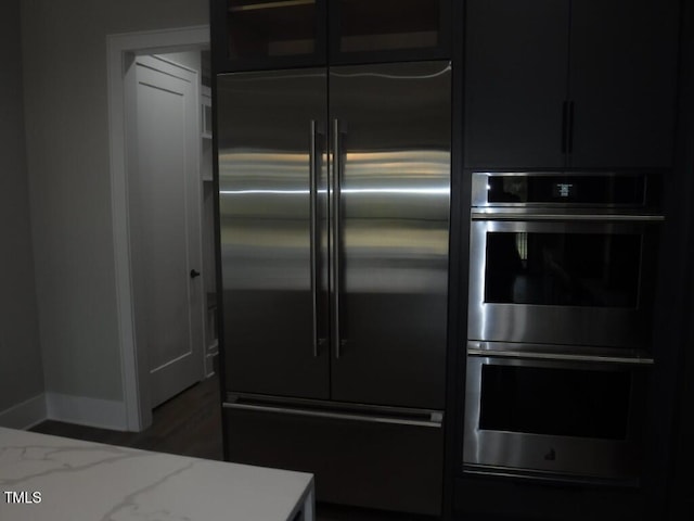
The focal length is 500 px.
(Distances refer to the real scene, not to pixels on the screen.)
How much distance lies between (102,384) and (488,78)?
2938 millimetres

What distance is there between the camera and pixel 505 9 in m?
1.97

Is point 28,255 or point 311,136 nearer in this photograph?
point 311,136

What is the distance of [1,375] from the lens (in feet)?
9.91

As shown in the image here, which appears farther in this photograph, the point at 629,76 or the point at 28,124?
the point at 28,124

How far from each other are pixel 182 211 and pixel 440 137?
245 cm

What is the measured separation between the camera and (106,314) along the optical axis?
10.4ft

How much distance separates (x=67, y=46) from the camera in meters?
3.06

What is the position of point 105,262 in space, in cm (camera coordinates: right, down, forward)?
(-153, 1, 315)

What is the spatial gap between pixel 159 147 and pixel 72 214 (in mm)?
753

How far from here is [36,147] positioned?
318cm

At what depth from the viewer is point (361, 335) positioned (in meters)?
2.20

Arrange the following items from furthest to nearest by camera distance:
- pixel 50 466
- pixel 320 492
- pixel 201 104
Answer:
pixel 201 104, pixel 320 492, pixel 50 466

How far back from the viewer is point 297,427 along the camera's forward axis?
2.30 meters

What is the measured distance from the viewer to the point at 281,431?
2.32 meters

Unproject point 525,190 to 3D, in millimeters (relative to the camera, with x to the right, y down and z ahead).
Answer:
(729, -286, 2029)

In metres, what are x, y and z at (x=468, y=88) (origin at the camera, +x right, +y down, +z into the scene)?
(0.50, -0.70, 2.03)

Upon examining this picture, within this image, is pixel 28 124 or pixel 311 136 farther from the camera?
pixel 28 124

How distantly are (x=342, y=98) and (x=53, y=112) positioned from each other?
2104 mm

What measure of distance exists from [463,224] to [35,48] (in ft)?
9.55

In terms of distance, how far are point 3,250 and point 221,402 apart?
1804mm

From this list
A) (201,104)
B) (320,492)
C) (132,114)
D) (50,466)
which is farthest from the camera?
(201,104)

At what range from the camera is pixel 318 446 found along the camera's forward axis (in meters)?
2.28
